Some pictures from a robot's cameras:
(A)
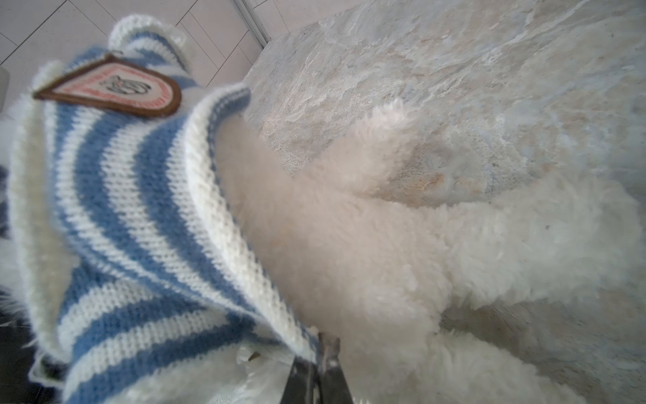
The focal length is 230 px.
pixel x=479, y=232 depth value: 14 centimeters
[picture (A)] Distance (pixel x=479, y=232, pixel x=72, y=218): 19 centimeters
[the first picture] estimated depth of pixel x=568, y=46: 22 centimeters
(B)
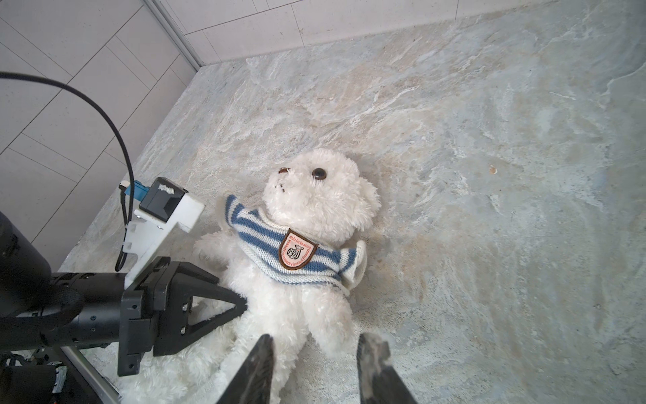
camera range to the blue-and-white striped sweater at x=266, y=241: 23 centimeters
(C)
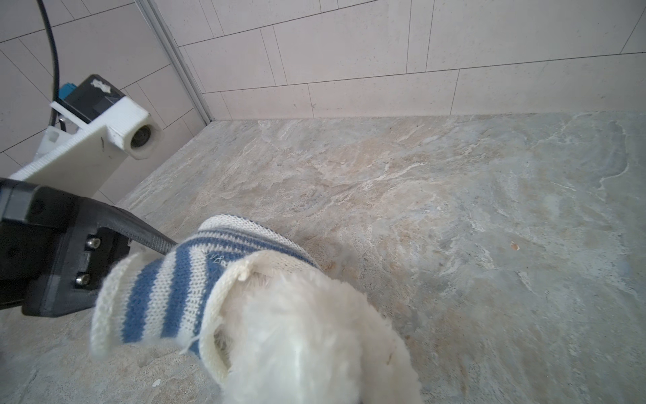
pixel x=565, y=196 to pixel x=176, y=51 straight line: 91 centimeters
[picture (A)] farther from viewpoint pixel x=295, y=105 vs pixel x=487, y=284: pixel x=295, y=105
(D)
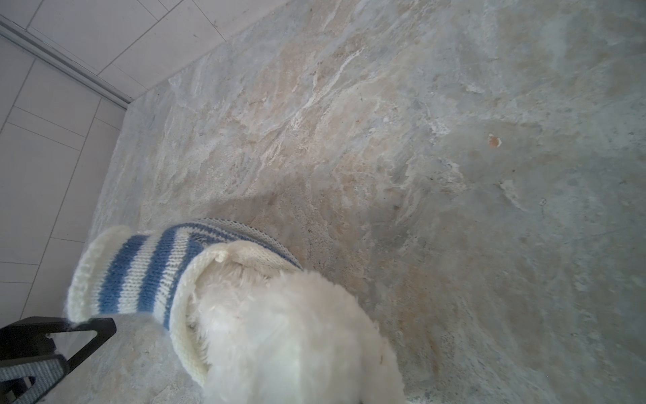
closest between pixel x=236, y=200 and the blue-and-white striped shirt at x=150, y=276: the blue-and-white striped shirt at x=150, y=276
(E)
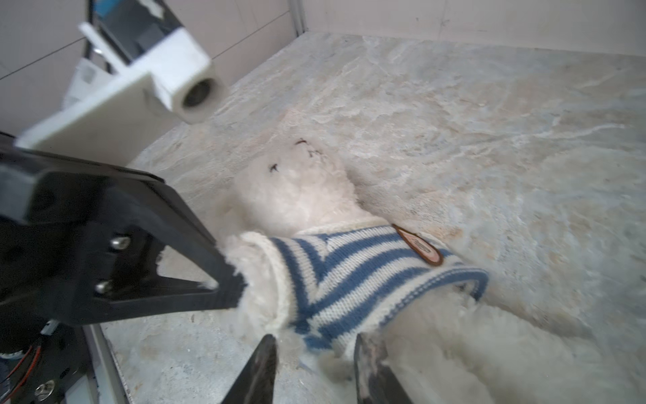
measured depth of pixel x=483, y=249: 22 centimeters
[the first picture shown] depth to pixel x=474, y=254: 14 centimeters
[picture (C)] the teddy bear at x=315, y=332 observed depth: 9 centimeters
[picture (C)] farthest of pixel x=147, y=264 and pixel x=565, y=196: pixel x=565, y=196
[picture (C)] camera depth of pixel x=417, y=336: 23 centimeters
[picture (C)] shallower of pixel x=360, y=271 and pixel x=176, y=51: pixel x=360, y=271
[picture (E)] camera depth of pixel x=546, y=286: 20 centimeters
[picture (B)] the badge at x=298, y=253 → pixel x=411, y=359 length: 15 centimeters
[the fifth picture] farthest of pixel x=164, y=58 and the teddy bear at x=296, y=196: the teddy bear at x=296, y=196
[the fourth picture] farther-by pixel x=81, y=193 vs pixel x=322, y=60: 28 centimeters
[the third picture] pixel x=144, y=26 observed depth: 61 centimeters
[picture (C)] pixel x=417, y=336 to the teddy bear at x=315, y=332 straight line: 19 centimeters
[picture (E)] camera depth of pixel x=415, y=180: 28 centimeters
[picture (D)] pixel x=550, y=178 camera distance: 16 centimeters
